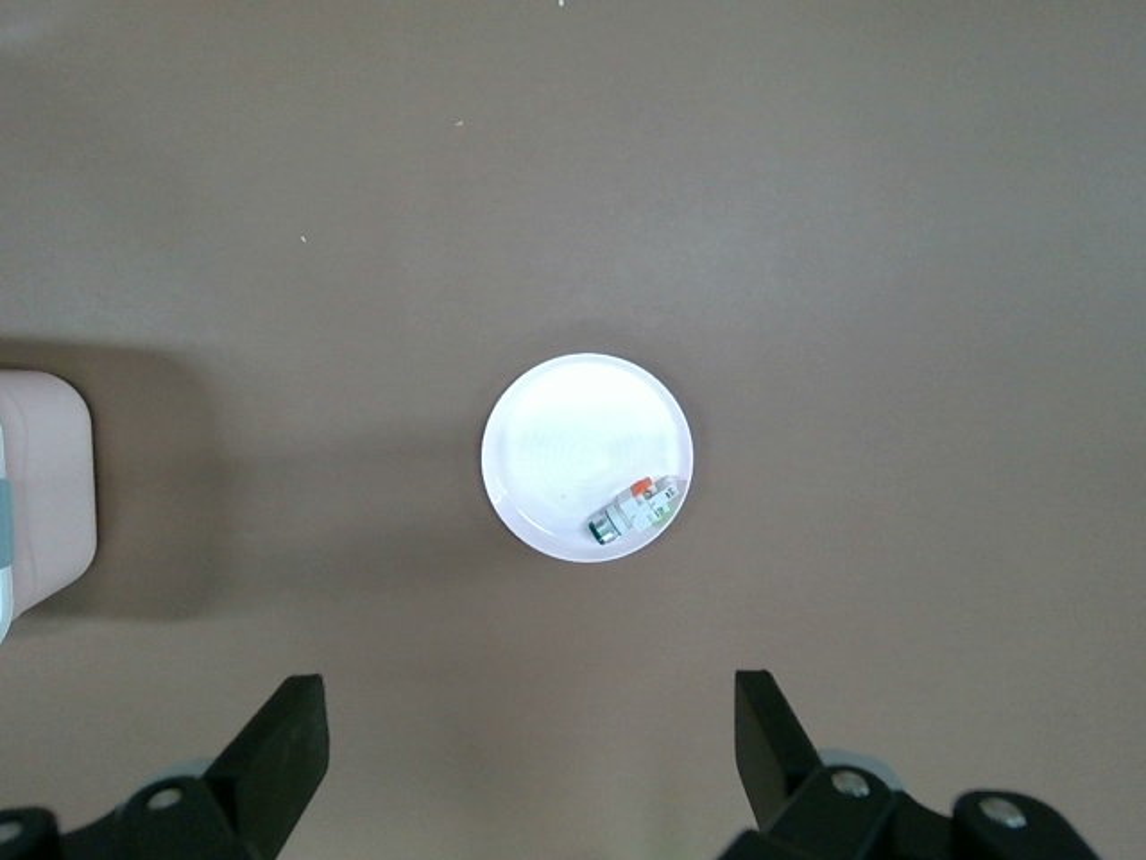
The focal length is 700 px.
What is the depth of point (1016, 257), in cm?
59.2
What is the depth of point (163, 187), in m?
0.594
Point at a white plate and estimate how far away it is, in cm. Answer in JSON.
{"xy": [586, 425], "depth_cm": 61.3}
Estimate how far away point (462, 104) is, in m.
0.582
